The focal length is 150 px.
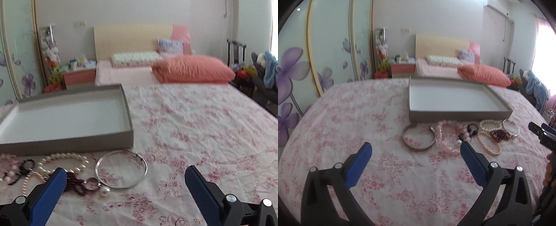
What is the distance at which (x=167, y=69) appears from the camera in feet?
3.765

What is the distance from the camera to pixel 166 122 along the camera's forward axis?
29.8 cm

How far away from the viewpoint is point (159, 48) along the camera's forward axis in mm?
2097

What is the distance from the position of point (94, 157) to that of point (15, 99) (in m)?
1.644

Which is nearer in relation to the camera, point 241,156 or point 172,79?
point 241,156

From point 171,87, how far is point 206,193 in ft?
1.365

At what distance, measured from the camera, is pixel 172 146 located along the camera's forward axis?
238mm

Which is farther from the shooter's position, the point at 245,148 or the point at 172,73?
the point at 172,73

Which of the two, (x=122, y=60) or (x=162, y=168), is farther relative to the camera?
(x=122, y=60)

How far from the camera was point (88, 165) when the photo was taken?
200mm

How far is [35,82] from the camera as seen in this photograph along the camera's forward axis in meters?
1.687

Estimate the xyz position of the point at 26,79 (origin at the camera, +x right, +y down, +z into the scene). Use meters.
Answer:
(-1.400, -0.462, 1.449)

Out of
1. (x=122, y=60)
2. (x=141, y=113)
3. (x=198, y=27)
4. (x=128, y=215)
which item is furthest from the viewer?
(x=198, y=27)

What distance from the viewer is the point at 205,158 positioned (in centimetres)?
21.3

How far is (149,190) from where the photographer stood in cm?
16.8

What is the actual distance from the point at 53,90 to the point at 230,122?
202.2 cm

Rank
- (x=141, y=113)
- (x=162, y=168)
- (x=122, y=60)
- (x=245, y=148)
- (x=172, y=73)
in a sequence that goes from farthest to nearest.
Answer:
1. (x=122, y=60)
2. (x=172, y=73)
3. (x=141, y=113)
4. (x=245, y=148)
5. (x=162, y=168)

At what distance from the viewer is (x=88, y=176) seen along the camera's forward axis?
0.601ft

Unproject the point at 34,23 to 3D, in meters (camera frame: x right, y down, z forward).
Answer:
(-1.506, -1.414, 1.498)

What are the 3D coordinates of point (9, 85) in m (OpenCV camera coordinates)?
(-1.351, -0.330, 1.102)

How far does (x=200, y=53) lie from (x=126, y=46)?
1.375 m

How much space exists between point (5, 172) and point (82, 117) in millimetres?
203

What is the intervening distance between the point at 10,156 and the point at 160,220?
0.897 feet
